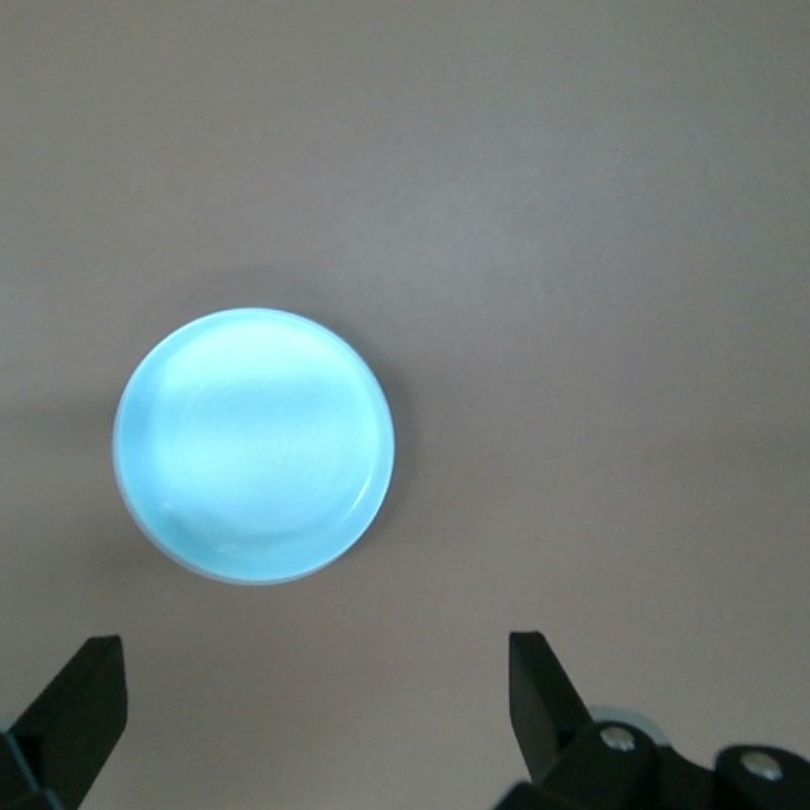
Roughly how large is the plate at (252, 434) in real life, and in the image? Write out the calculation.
Actual size ≈ 18.9 cm
Opposite edges: (113, 446), (394, 446)
Apparent size = 394 − 113 = 281 px
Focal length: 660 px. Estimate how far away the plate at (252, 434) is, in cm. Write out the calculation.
Depth = focal length × actual size ÷ apparent size = 660 × 18.9 ÷ 281 = 44.4 cm
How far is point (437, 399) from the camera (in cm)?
44.6
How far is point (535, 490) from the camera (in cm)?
45.5
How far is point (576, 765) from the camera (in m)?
0.098
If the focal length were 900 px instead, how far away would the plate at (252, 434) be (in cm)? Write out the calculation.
Depth = focal length × actual size ÷ apparent size = 900 × 18.9 ÷ 281 = 60.5 cm
